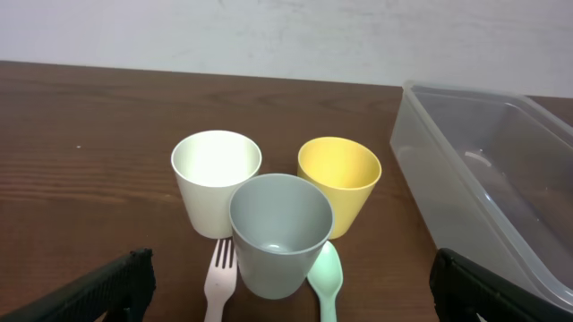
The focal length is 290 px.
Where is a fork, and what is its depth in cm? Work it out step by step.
Pixel: (221, 274)
Edge pixels: (205, 278), (235, 283)
Apparent span = √((235 − 205)² + (283 − 278)²) = 30 px
Actual span ≈ 2.6 cm
Depth = focal length × actual span / apparent span = 290 × 2.6 / 30 = 25.1 cm
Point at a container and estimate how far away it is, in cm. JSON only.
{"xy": [480, 142], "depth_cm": 44.9}
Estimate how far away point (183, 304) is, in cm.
23.0
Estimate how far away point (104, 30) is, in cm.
51.2
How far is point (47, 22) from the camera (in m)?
0.496
